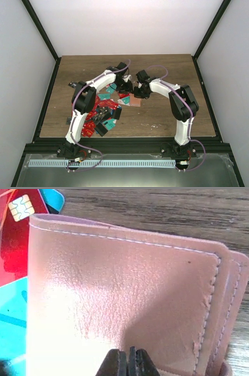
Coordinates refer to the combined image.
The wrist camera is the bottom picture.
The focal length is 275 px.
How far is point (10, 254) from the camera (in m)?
0.122
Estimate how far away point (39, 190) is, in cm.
11.2
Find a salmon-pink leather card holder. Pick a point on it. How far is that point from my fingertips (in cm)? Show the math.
Where the fingertips would meet: at (127, 366), depth ≈ 9.5 cm
Salmon-pink leather card holder: at (117, 288), depth ≈ 9.1 cm
Ahead = object depth - fingertip depth = 9.1 - 9.5 = -0.4 cm
Right of the fingertips ≈ -0.3 cm
Down from the fingertips ≈ -2.7 cm
Straight-line distance = √(ahead² + right² + down²) = √((-0.4)² + (-0.3)² + (-2.7)²) = 2.7 cm
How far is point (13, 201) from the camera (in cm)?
11.6
